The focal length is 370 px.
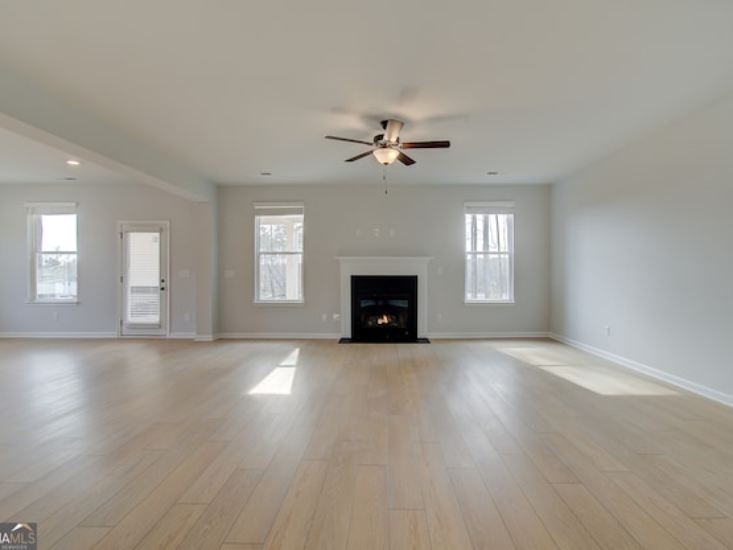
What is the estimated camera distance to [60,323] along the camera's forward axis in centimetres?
697

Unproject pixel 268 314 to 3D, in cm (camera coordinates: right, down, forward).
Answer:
(-177, 71, 684)

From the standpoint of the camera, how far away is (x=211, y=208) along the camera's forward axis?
6.66m

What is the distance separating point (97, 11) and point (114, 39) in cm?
28

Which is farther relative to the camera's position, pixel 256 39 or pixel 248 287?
pixel 248 287

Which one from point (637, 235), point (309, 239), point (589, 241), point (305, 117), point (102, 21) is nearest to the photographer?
point (102, 21)

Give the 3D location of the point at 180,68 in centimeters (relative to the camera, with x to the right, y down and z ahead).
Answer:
(-142, -158, 290)

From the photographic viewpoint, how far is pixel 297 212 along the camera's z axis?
6803mm

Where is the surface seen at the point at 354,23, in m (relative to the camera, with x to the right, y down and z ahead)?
(-0.07, -1.58, 2.34)

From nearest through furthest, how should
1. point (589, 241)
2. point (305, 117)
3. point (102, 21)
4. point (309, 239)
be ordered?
1. point (102, 21)
2. point (305, 117)
3. point (589, 241)
4. point (309, 239)

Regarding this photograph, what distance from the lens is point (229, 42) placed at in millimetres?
2567

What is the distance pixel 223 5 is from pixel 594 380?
4.74 metres

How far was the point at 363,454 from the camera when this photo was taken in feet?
8.02

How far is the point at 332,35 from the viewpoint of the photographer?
2461 millimetres

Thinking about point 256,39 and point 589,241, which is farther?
point 589,241

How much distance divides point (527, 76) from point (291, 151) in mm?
2964

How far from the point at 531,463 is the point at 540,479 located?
0.59 feet

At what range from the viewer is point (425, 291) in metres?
6.66

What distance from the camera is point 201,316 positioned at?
6.70 m

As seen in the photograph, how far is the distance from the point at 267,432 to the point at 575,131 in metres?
4.33

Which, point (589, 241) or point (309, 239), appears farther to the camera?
point (309, 239)

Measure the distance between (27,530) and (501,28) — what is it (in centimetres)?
370

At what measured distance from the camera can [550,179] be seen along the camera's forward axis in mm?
6265
